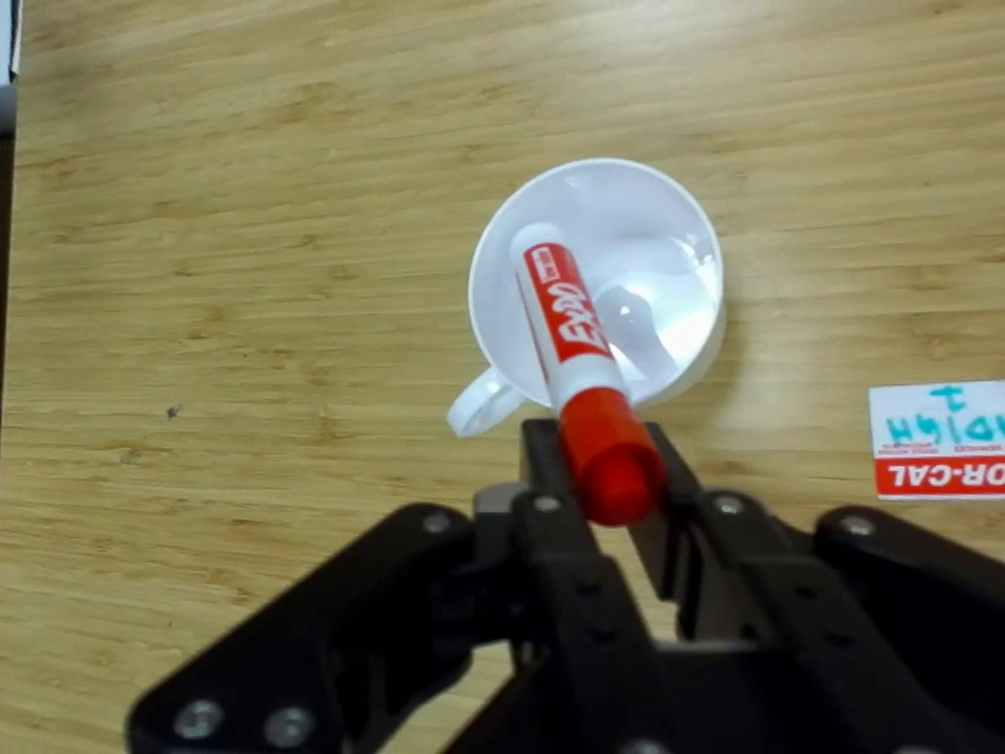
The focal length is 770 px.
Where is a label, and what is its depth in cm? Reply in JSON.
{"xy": [966, 440], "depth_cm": 25.6}
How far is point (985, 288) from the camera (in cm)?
25.6
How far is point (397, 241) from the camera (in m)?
0.341
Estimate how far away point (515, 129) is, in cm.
32.2
